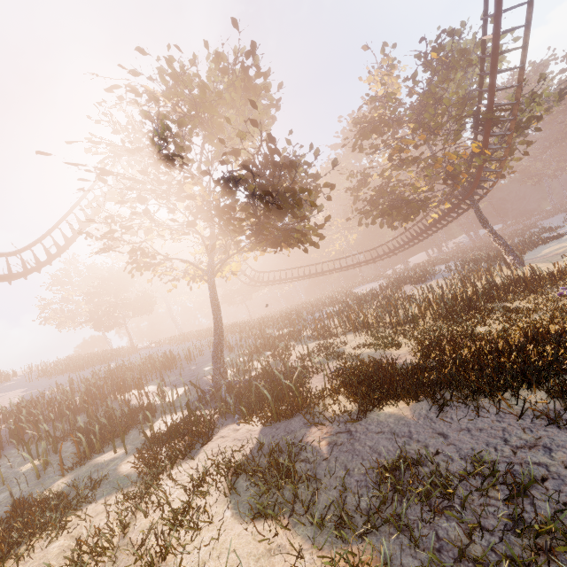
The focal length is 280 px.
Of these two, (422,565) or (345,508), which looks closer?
(422,565)

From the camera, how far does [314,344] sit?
1775cm

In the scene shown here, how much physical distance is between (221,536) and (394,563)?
9.37ft

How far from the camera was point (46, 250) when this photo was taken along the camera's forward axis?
19.5 m

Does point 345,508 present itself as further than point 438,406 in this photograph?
No

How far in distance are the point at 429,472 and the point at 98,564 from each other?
233 inches

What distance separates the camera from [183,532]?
509 cm

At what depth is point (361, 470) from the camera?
5.25 m

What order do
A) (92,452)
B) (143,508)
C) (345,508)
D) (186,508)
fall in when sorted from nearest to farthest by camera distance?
1. (345,508)
2. (186,508)
3. (143,508)
4. (92,452)

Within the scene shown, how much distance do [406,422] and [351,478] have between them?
2.01m

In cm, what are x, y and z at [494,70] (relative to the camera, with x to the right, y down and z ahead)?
(1195, -1205, 1603)

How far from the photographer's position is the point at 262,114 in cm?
1393

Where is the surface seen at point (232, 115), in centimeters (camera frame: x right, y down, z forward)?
(-239, -789, 1333)

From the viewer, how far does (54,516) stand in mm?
6441

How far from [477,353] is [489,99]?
56.3 ft

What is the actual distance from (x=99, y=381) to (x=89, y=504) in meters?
15.5

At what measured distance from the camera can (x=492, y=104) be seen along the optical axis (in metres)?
17.2

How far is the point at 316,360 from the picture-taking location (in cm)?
1287

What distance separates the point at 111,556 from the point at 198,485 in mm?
1711

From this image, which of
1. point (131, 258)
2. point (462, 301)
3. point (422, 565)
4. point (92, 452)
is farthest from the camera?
point (462, 301)

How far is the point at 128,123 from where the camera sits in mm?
12727

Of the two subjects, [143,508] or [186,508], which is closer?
[186,508]

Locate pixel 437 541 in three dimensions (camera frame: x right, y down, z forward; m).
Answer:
(1.91, 3.21, 3.53)
